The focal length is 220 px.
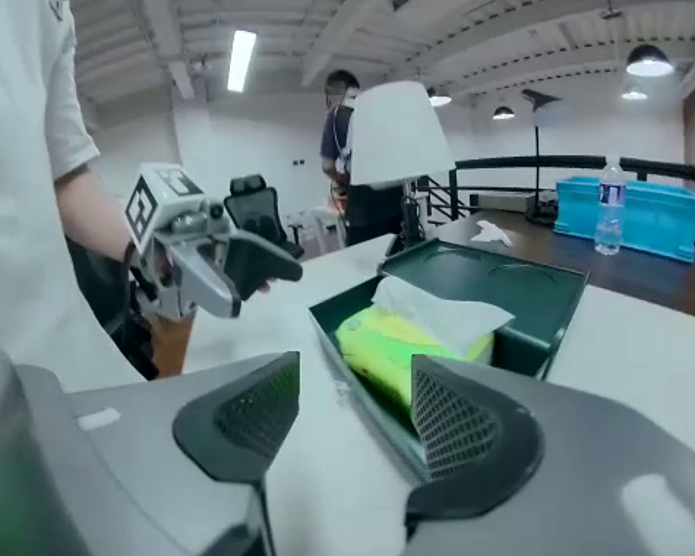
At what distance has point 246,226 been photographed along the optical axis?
1.92 metres

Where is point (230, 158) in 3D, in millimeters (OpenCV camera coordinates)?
(-1878, -1845, 2954)

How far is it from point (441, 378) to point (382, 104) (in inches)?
16.03

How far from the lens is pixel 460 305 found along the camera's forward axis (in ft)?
0.61

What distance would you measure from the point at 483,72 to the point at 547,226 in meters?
4.93

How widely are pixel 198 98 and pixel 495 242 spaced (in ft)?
13.51

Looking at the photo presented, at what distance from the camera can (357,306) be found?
32.0 cm

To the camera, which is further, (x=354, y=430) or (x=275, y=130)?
(x=275, y=130)

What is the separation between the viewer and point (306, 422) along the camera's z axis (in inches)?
8.12

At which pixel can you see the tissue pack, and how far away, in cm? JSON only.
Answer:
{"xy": [403, 346], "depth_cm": 18.4}

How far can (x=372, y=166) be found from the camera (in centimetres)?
34.8

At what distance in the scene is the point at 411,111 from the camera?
0.31 meters

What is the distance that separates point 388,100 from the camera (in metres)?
0.30

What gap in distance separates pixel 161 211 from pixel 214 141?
3816 mm

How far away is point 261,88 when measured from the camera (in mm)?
2729

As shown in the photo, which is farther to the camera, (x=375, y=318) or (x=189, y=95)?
(x=189, y=95)

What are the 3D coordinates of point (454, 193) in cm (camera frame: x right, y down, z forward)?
(92.8, -71.2, 170.3)

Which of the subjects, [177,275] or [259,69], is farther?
[259,69]
